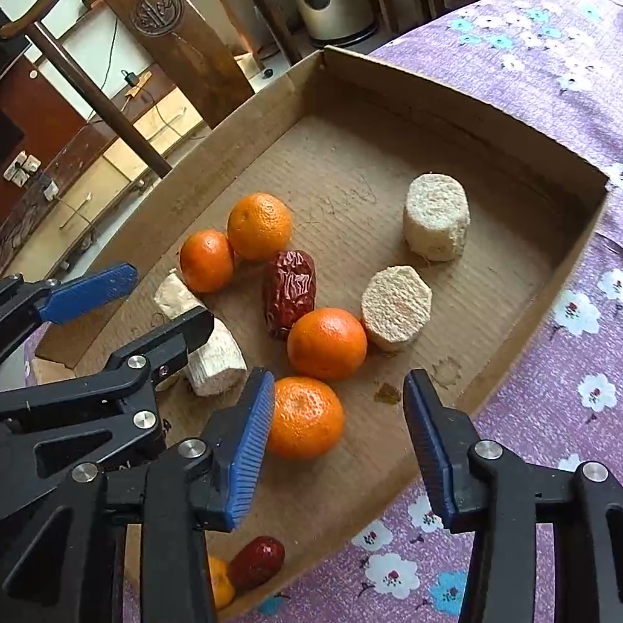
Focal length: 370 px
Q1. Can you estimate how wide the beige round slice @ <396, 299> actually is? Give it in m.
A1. 0.03 m

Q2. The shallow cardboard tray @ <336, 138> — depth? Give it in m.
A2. 0.23 m

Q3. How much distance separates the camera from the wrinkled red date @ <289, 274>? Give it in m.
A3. 0.17 m

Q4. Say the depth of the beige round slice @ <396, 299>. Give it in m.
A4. 0.16 m

